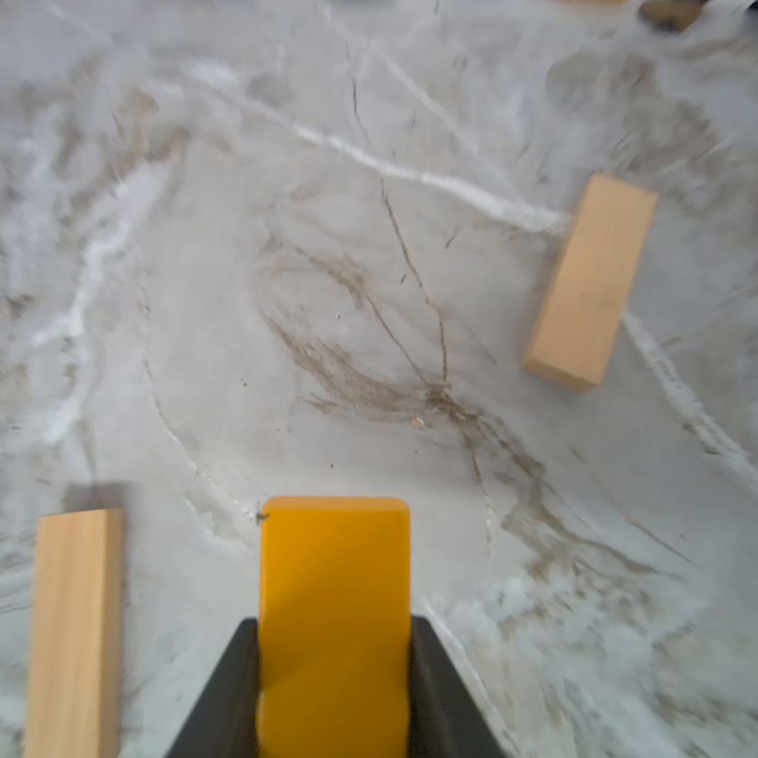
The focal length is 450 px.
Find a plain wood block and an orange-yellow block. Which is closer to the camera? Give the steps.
Plain wood block: pixel (76, 662), depth ≈ 16.9 cm
Orange-yellow block: pixel (333, 715), depth ≈ 8.1 cm
Comparison: 8.1 < 16.9
Closer to the camera: orange-yellow block
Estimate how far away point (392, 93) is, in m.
0.234
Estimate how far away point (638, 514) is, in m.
0.182
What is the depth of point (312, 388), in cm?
20.1
